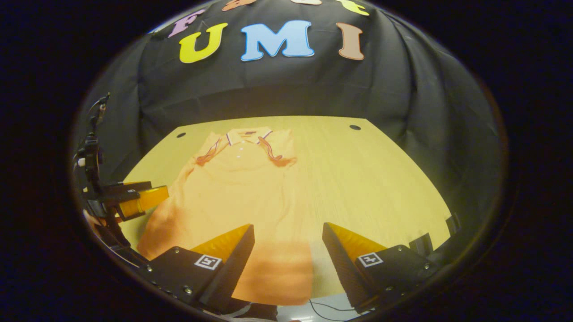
### Let me know the depth of the spot at pixel x=297, y=98.
Estimated at 0.649 meters.

### Let me know the depth of the spot at pixel x=403, y=124.
Estimated at 0.601 meters.

### Let me know the depth of the spot at pixel x=355, y=85.
Estimated at 0.587 meters.

### Let me know the depth of the spot at pixel x=406, y=190.
Estimated at 0.279 meters.

### Let me know the depth of the spot at pixel x=215, y=173.
Estimated at 0.344 meters.

### Let me know the depth of the spot at pixel x=303, y=226.
Estimated at 0.234 meters.

### How far from the spot at pixel x=406, y=190 is the spot at pixel x=355, y=85?
0.639 meters

### What is the depth value of the spot at pixel x=190, y=95?
Maybe 0.580 meters.

